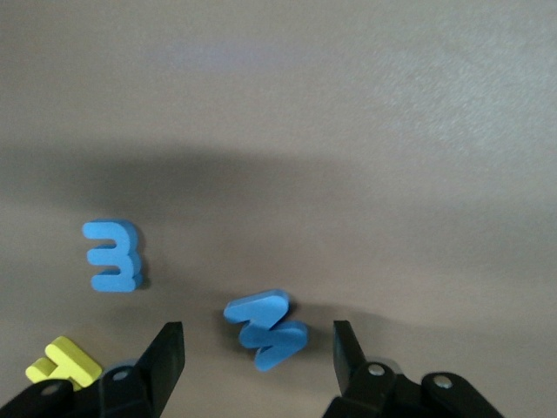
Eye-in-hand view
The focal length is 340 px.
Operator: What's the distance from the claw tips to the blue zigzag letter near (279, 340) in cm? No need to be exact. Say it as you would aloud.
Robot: One centimetre
